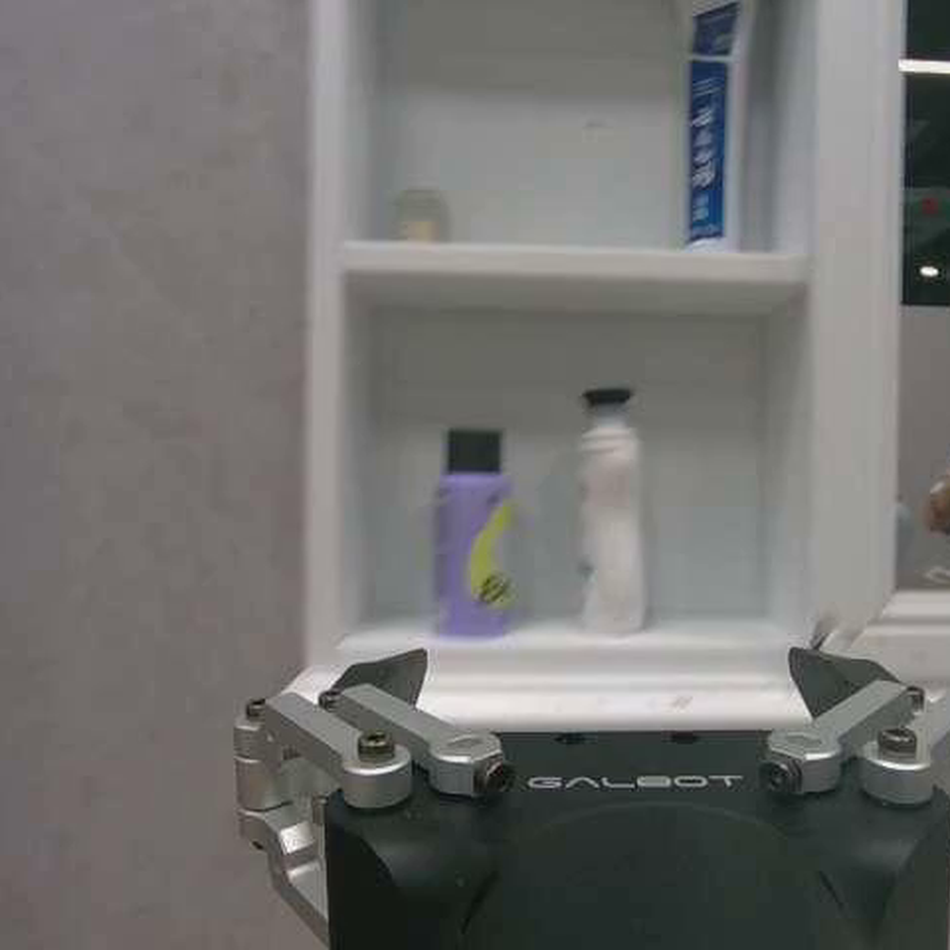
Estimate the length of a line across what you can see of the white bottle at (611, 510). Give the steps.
Actual size ≈ 3.5 cm
Edge pixels: (583, 511), (640, 510)
Size in the image = √((640 - 583)² + (511 - 510)²) = 57 px
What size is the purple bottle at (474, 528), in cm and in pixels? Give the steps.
Actual size ≈ 12.0 cm
Edge pixels: (474, 430), (474, 636)
Size in the image = 636 - 430 = 206 px
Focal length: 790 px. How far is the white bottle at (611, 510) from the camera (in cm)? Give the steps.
Distance from the camera = focal length × actual size / size in the image = 790 × 3.5 / 57 = 48.5 cm
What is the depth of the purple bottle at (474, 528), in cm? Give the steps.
Distance from the camera = focal length × actual size / size in the image = 790 × 12.0 / 206 = 46.0 cm
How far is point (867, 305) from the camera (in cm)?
43.4
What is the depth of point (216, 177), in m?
0.534
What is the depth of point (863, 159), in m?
0.434
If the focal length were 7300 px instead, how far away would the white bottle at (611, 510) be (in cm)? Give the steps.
Distance from the camera = focal length × actual size / size in the image = 7300 × 3.5 / 57 = 448.2 cm
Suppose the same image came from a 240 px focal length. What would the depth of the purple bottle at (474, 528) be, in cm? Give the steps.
Distance from the camera = focal length × actual size / size in the image = 240 × 12.0 / 206 = 14.0 cm
